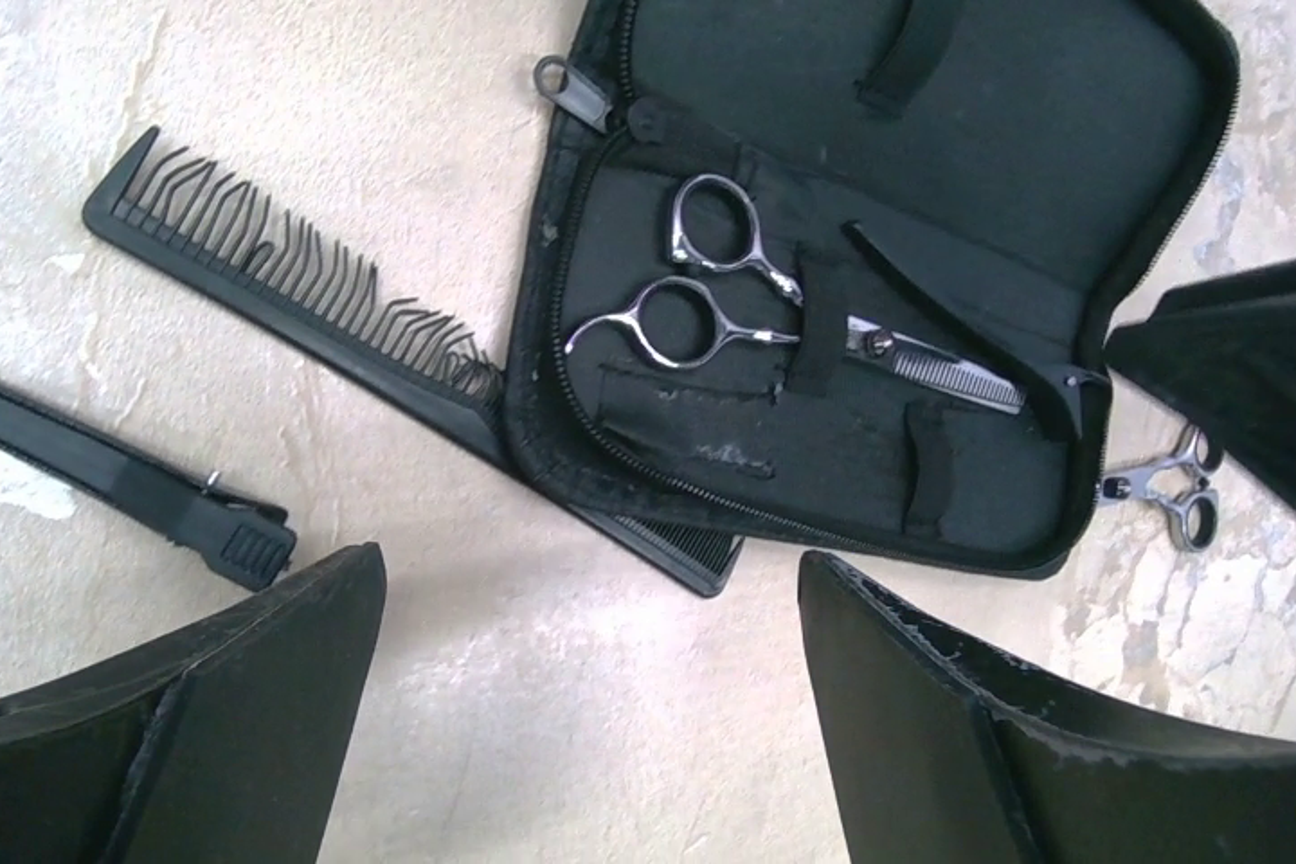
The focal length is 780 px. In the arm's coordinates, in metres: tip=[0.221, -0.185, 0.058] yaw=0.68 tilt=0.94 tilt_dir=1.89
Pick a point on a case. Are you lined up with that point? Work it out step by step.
Case: pixel (996, 126)
Spot straight below the gripper: (510, 538)
Error right in the image ≈ 0.151 m
Error up in the image ≈ 0.125 m
Image right, in the arm's axes = (cos(yaw), sin(yaw)) = (cos(0.68), sin(0.68)) = (0.778, 0.629)
Image up, in the arm's axes = (-sin(yaw), cos(yaw)) = (-0.629, 0.778)
Move = error right × image right + error up × image up = 0.151 × (0.778, 0.629) + 0.125 × (-0.629, 0.778) = (0.039, 0.192) m
Target = tip + move = (0.221, -0.185) + (0.039, 0.192) = (0.260, 0.007) m
Length of the move = √(0.039² + 0.192²) = 0.196 m
Lined up (within 0.02 m)? 0.196 ≥ 0.02, so no
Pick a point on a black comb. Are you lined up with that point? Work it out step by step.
Black comb: pixel (170, 207)
Spot straight below the gripper: (510, 538)
Error right in the image ≈ -0.074 m
Error up in the image ≈ 0.070 m
Image right, in the arm's axes = (cos(yaw), sin(yaw)) = (cos(0.68), sin(0.68)) = (0.778, 0.629)
Image up, in the arm's axes = (-sin(yaw), cos(yaw)) = (-0.629, 0.778)
Move = error right × image right + error up × image up = -0.074 × (0.778, 0.629) + 0.070 × (-0.629, 0.778) = (-0.102, 0.008) m
Target = tip + move = (0.221, -0.185) + (-0.102, 0.008) = (0.119, -0.177) m
Length of the move = √((-0.102)² + 0.008²) = 0.102 m
Lined up (within 0.02 m)? 0.102 ≥ 0.02, so no
